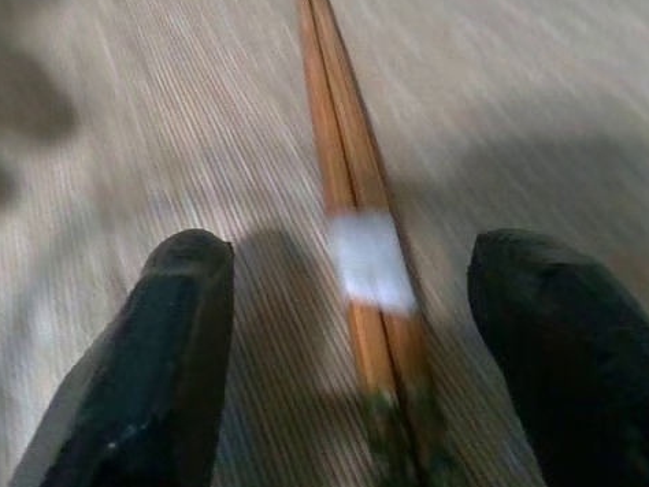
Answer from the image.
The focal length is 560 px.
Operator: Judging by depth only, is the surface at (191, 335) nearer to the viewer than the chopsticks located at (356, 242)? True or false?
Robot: True
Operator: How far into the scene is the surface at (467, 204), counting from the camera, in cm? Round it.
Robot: 12 cm
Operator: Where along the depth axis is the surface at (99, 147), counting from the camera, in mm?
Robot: 139 mm
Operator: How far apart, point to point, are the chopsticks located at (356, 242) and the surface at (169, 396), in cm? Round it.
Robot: 6 cm
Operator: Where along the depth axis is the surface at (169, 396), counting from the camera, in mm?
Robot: 61 mm
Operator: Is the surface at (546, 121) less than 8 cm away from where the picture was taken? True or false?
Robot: False
